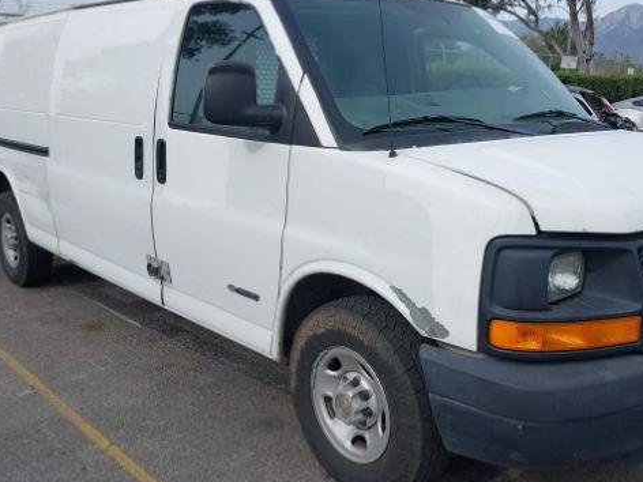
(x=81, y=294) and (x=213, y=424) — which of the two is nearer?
(x=213, y=424)

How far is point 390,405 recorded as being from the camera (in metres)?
2.86

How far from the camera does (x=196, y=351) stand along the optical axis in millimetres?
4898

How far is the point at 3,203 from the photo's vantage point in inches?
250

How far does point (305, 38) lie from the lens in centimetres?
332

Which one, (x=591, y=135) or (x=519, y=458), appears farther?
(x=591, y=135)

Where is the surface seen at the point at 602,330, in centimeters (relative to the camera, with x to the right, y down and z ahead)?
(96, 30, 255)

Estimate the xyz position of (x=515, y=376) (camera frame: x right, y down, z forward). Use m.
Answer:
(0.64, 0.45, 2.51)

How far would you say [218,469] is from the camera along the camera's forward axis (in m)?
3.46

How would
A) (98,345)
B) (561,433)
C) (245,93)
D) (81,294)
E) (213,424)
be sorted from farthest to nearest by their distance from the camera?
(81,294)
(98,345)
(213,424)
(245,93)
(561,433)

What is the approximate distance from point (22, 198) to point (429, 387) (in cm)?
420

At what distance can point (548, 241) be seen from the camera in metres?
2.49

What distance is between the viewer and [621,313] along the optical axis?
2543 millimetres

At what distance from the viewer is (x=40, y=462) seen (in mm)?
3558

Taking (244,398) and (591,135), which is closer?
(591,135)

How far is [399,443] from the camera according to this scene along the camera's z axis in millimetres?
2876

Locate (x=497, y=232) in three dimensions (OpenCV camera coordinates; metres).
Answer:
(0.58, -0.03, 2.49)

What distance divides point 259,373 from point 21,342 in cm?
171

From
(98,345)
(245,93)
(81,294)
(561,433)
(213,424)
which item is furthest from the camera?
(81,294)

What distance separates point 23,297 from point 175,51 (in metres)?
3.05

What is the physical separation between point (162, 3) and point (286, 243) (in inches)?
68.5

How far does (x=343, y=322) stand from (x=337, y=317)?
48 mm

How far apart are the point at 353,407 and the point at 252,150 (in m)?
1.20
